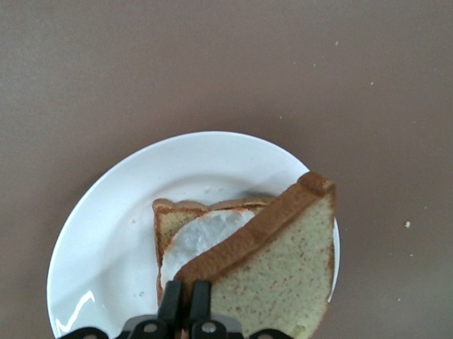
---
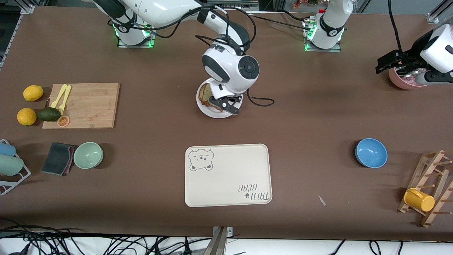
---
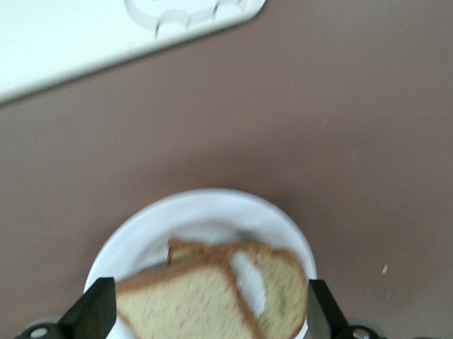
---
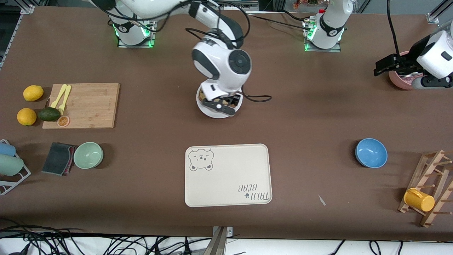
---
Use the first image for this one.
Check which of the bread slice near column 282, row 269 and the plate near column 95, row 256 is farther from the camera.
The plate
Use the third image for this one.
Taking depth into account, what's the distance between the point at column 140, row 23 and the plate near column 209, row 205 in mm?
174 mm
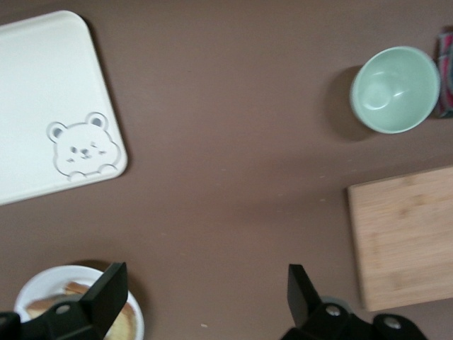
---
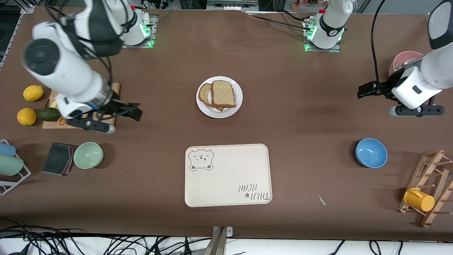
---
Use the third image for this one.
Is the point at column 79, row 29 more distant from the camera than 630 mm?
No
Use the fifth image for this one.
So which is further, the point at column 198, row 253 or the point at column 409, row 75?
The point at column 198, row 253
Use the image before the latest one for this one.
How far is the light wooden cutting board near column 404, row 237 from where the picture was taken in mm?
469 mm
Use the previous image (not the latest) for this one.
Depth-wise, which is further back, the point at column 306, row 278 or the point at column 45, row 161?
The point at column 45, row 161
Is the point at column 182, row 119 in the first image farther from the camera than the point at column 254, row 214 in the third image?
No
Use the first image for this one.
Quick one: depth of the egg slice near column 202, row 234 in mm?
232 mm
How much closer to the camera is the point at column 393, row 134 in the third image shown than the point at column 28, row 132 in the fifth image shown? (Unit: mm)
95 mm
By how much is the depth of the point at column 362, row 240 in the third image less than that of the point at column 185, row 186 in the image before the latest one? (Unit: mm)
99 mm
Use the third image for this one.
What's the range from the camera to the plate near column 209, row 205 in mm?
307 mm
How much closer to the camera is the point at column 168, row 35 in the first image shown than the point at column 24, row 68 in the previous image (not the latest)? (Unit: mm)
193 mm
